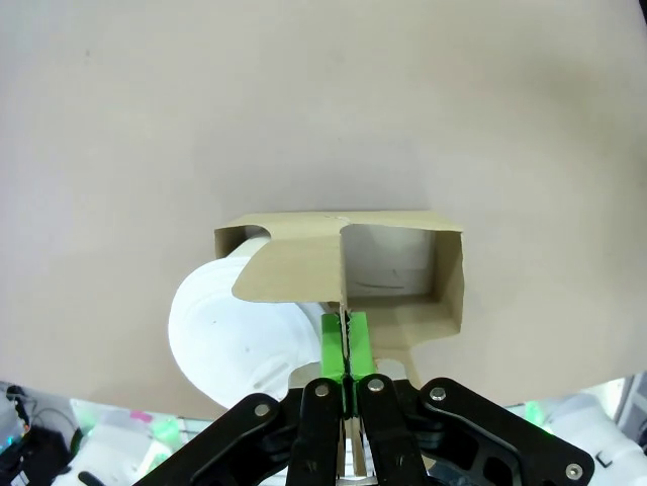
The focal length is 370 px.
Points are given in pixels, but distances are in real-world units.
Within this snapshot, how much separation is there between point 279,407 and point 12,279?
1.642ft

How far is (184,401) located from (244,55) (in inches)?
15.36

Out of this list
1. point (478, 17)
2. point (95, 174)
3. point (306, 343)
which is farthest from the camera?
point (95, 174)

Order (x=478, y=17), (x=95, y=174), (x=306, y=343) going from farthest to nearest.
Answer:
1. (x=95, y=174)
2. (x=478, y=17)
3. (x=306, y=343)

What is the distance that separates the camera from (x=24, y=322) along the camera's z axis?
0.38 m

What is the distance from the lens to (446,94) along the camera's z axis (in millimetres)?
330

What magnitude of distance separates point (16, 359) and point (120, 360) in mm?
221

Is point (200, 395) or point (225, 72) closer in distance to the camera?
point (225, 72)

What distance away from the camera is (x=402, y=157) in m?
0.34

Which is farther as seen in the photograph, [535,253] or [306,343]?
[535,253]

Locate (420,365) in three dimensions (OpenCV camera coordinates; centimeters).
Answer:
(10.4, 12.5, 37.1)

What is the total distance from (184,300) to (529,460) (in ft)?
0.55

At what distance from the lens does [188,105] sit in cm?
33.8

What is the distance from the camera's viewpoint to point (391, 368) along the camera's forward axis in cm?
12.2

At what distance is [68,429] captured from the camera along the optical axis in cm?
152.8

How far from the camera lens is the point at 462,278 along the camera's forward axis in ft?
0.96

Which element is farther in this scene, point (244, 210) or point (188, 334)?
point (244, 210)

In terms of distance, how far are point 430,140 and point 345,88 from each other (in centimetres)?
9.7

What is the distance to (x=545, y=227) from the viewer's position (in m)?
0.34

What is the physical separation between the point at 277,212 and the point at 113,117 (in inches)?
8.53

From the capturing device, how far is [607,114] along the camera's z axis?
1.059 feet

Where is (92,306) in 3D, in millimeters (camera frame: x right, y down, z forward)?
(-276, 69, 374)

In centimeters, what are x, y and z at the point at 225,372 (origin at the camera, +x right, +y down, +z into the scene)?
(-5.0, 6.4, 17.8)
